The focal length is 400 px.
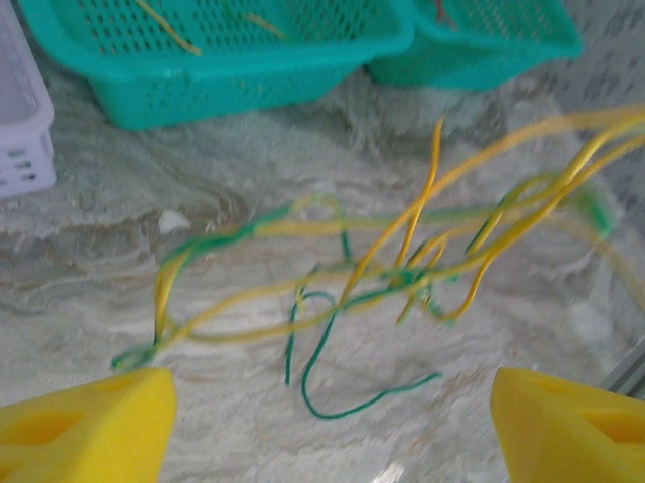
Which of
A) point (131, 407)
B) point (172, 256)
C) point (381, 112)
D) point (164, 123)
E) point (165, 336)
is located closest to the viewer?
point (131, 407)

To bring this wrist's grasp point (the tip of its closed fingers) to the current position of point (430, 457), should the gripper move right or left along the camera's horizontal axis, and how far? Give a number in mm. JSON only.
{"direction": "right", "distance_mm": 79}

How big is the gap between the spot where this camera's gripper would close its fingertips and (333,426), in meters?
0.212

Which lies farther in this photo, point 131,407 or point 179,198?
point 179,198

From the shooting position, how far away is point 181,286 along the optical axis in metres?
0.274

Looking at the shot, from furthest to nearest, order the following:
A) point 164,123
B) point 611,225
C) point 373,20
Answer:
point 611,225
point 373,20
point 164,123

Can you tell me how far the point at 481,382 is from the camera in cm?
34.7

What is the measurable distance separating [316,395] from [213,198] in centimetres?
16.8

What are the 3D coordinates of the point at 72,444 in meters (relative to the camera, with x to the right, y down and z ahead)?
(-0.039, 0.031, 0.060)

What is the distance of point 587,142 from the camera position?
0.581 metres

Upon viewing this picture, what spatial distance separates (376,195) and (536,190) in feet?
0.764

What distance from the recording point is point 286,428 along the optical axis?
268 millimetres

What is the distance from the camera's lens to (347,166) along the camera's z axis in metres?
0.374

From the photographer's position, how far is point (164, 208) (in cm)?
28.9

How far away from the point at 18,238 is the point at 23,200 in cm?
2.7

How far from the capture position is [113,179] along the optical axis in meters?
0.281

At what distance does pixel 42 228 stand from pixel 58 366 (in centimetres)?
8.8

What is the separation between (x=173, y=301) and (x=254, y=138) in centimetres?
15.6

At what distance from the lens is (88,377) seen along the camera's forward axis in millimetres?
233

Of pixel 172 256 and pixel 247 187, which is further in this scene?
pixel 247 187

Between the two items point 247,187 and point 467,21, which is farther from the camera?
point 467,21

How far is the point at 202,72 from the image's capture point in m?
0.218

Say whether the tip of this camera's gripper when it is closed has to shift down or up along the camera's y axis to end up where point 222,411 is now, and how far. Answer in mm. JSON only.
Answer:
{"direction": "down", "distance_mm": 75}

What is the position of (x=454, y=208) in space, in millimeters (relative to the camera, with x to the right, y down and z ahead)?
(133, -35, 414)

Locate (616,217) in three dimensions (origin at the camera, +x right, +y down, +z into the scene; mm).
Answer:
(399, -34, 540)

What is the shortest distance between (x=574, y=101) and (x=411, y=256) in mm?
486

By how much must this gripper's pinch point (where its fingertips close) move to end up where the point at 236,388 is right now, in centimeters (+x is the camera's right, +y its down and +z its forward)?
(-6.2, 6.4, 17.1)
